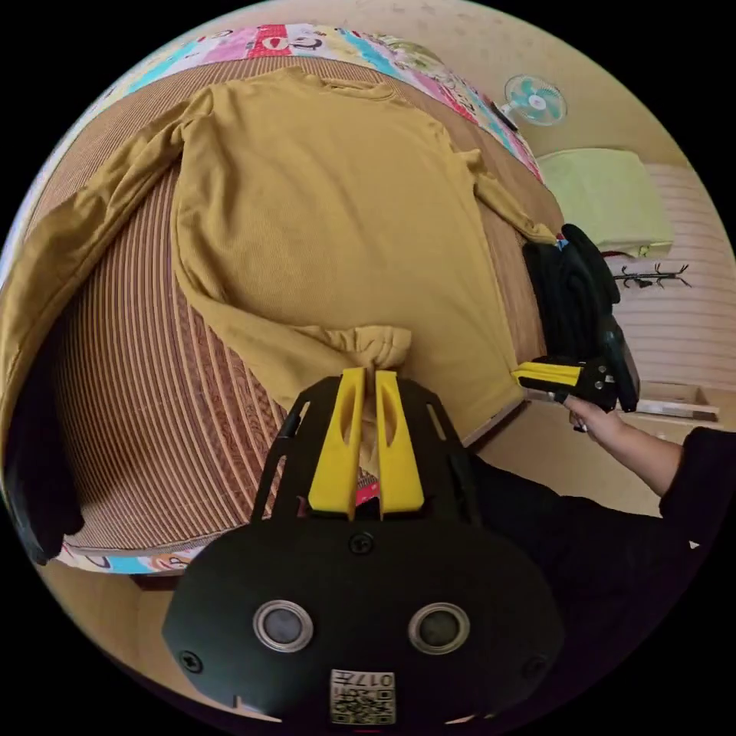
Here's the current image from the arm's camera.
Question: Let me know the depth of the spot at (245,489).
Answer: 0.199 m

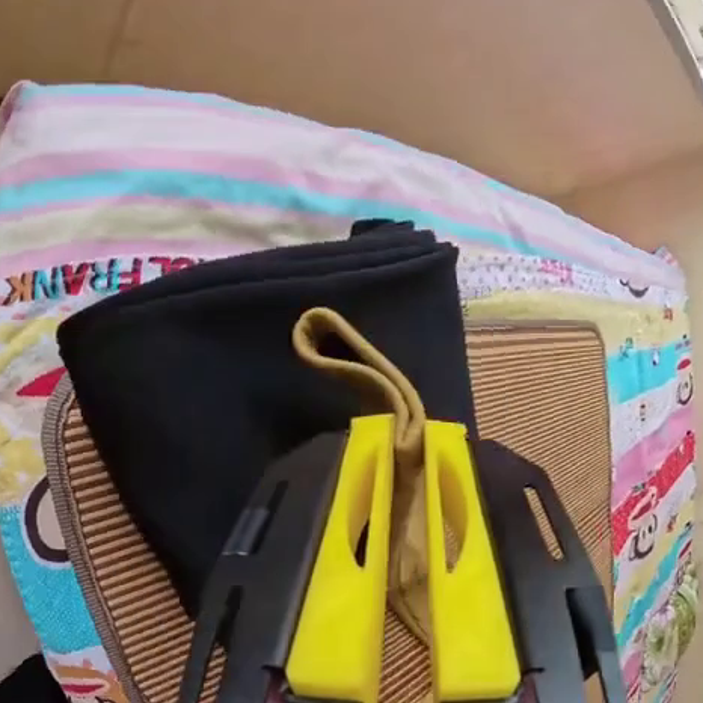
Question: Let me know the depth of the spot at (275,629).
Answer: 0.063 m

